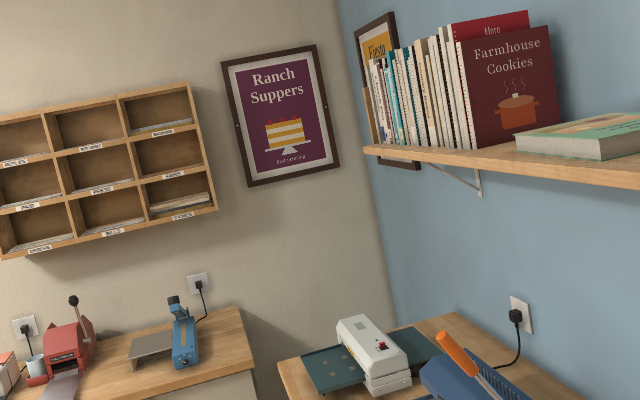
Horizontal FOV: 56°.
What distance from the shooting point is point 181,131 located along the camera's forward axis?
2227 mm

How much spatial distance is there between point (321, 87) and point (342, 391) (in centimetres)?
133.5

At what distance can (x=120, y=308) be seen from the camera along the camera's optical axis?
2448 millimetres

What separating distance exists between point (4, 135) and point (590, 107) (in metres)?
2.062

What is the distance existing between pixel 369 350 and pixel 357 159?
3.847 feet

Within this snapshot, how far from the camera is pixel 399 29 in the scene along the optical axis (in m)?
1.913

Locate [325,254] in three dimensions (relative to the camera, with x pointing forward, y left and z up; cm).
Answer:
(261.4, -2.4, -23.9)

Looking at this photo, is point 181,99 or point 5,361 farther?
point 181,99

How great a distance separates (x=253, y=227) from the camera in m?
2.530

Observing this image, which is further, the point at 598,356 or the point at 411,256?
the point at 411,256

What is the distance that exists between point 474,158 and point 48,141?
1655mm

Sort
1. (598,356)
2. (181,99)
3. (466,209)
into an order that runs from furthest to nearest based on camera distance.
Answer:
1. (181,99)
2. (466,209)
3. (598,356)

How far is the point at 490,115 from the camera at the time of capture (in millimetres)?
1128

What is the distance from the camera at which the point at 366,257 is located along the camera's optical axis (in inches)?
104.64

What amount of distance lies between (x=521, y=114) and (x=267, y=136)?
1.478 m

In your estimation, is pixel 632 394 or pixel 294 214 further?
pixel 294 214

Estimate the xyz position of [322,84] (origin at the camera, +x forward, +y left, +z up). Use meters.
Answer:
(2.503, -0.010, 0.484)

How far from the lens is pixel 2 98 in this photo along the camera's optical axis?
2262 millimetres

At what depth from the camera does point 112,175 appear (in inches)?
93.46

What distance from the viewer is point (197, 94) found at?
7.932ft

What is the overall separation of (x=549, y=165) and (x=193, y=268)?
6.234 feet

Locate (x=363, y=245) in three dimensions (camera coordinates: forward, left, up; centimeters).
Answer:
(264.8, -19.3, -20.2)

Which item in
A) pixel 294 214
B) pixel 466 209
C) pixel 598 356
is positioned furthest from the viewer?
pixel 294 214
